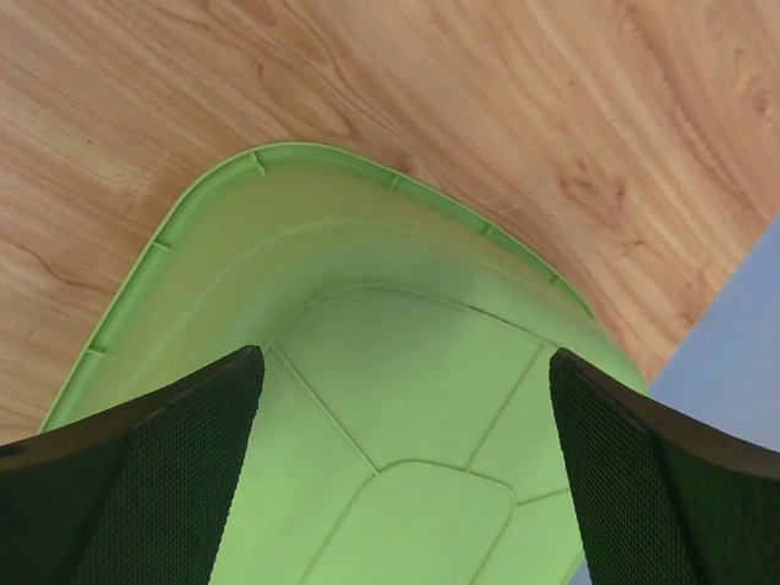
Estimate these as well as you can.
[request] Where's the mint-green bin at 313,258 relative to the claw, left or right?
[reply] Hmm, left.
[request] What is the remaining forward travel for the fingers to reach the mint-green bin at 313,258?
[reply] Roughly 0.041 m.
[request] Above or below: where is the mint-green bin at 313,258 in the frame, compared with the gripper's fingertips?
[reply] The mint-green bin at 313,258 appears above the gripper's fingertips in the frame.
